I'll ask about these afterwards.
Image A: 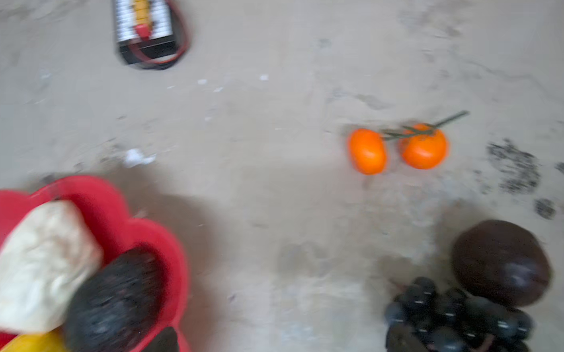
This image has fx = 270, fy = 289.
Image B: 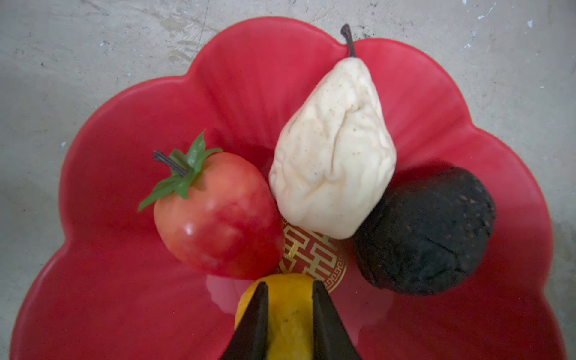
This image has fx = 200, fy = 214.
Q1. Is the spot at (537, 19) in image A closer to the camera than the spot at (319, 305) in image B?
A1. no

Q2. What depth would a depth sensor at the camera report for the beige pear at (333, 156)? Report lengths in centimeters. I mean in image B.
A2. ~9.0 cm

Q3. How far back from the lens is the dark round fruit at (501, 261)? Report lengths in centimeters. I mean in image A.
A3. ~18.6 cm

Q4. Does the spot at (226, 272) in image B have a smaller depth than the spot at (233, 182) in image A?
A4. yes

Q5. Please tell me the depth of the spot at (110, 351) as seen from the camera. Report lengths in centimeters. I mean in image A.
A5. ~18.2 cm

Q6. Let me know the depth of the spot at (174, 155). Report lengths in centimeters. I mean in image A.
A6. ~28.4 cm

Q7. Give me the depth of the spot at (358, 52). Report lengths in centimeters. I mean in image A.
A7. ~32.8 cm

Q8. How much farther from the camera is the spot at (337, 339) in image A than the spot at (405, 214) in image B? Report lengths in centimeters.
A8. 11.7 cm

